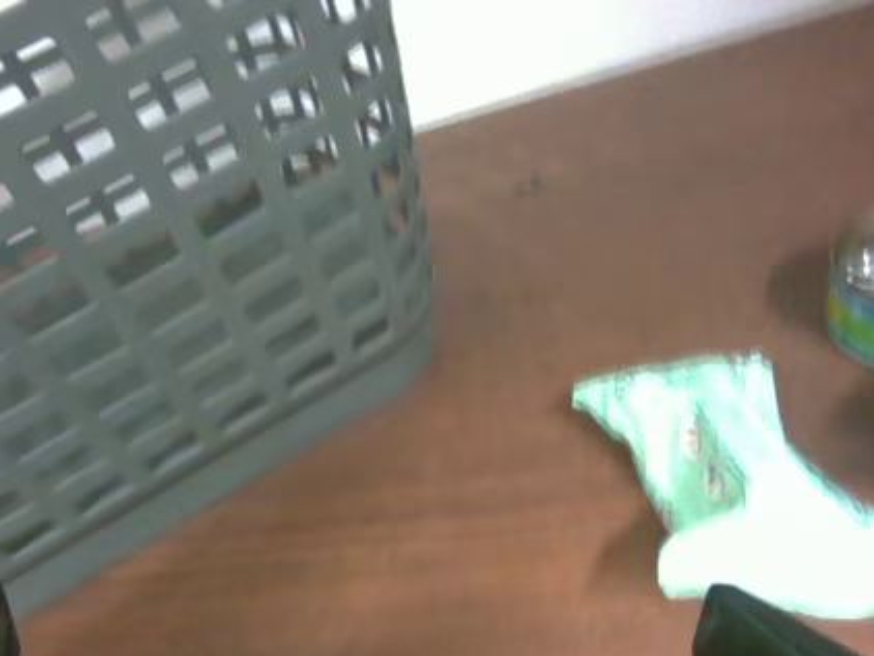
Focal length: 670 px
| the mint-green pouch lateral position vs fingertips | Right by 5.0 inches |
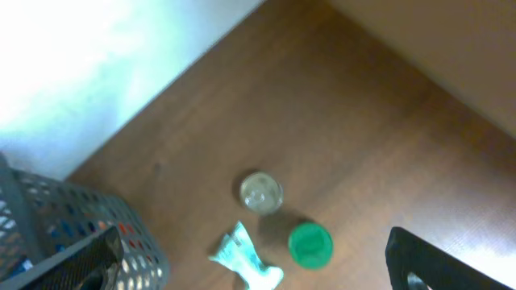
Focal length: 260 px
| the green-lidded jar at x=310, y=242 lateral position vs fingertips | Right by 3.2 inches |
